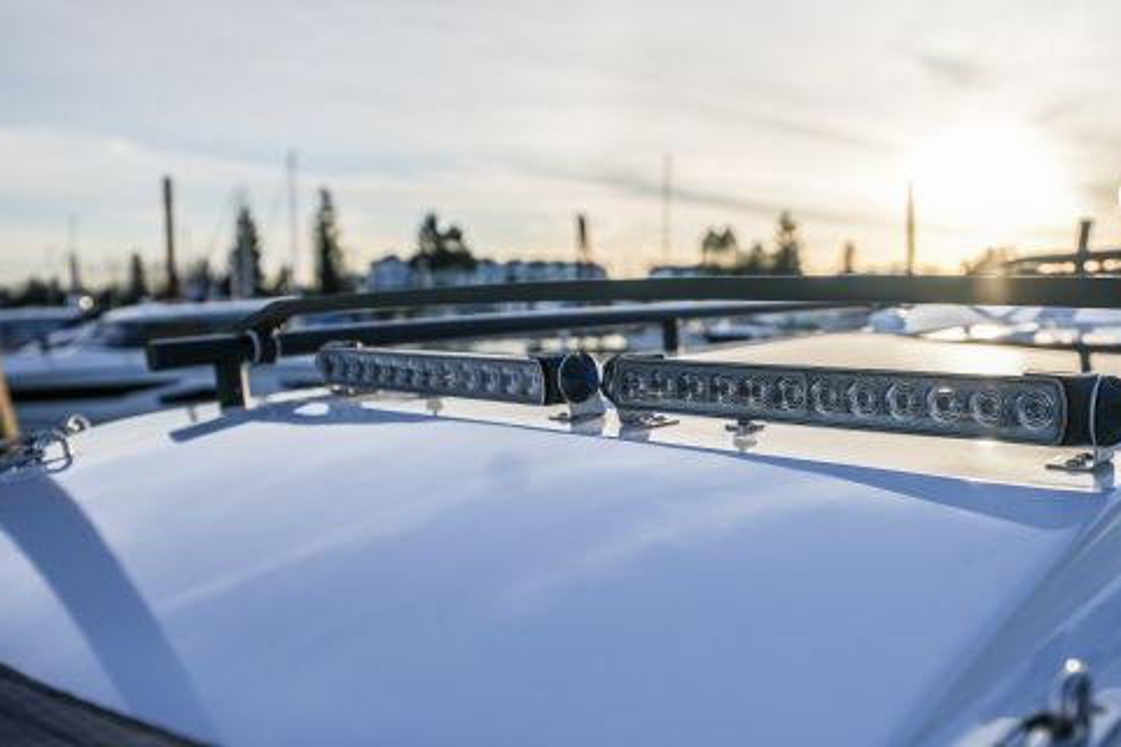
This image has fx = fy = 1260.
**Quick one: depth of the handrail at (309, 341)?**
Roughly 1693mm.

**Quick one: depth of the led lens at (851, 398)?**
Roughly 1167mm.

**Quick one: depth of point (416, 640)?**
Roughly 1037mm.

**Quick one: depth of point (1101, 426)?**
Roughly 1083mm.

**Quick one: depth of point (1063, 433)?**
Roughly 1075mm.

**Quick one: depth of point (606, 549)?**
Roughly 1096mm.

